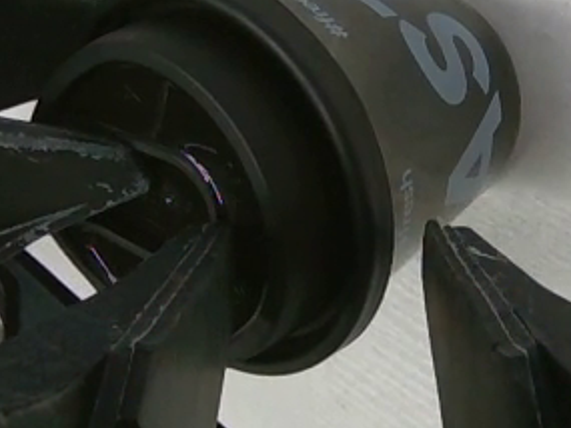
Relative to the camera, the surface at (x=485, y=33) sits at a depth of two hundred three millimetres.
The estimated depth of the surface at (x=239, y=29) from the camera is one hundred forty-two millimetres.
In the real scene, the surface at (x=3, y=283) and the surface at (x=239, y=29) are separated by three hundred seventy-six millimetres, point to point.
Looking through the camera, the surface at (x=477, y=257) is about one hundred twenty-two millimetres away.
